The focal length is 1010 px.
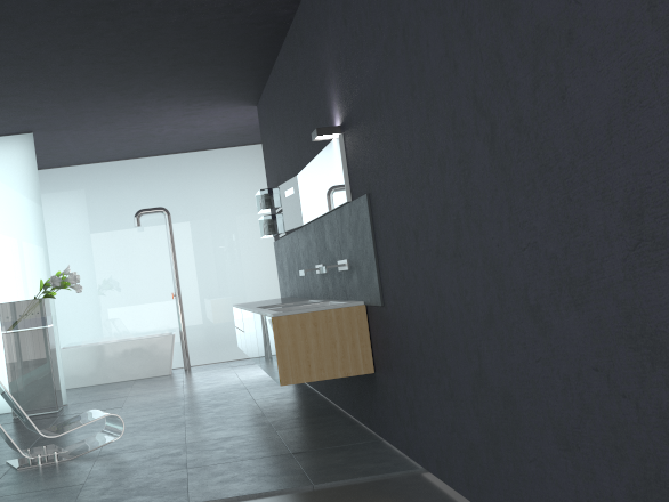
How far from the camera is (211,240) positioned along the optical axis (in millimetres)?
17867

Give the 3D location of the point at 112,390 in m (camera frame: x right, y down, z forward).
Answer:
(-3.32, 2.09, 14.98)

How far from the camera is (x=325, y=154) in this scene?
859cm

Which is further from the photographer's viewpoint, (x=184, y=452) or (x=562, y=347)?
(x=184, y=452)

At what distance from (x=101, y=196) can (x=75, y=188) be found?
0.46 m

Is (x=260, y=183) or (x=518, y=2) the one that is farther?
(x=260, y=183)

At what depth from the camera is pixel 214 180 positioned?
58.8 feet

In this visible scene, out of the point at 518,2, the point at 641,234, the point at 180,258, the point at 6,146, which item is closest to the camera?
the point at 641,234

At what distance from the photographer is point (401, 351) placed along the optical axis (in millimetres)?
6788

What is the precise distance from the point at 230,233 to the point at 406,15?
12.6m

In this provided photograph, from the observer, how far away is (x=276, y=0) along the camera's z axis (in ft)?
29.4

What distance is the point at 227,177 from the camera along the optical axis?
1796cm

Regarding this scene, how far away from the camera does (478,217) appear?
186 inches

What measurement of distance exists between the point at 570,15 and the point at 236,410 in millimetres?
7984

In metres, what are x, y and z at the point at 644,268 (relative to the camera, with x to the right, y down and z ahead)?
(0.95, 0.05, 3.15)

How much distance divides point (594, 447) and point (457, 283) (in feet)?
5.38

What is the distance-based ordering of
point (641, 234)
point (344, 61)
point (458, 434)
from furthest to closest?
point (344, 61) > point (458, 434) > point (641, 234)

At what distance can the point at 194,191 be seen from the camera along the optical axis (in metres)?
17.9

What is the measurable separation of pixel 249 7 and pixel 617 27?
633 cm

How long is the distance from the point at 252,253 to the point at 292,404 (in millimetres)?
7506

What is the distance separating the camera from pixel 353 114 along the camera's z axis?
738cm

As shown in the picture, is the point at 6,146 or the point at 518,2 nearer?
the point at 518,2

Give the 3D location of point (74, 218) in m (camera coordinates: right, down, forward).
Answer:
(-4.55, -0.57, 17.52)
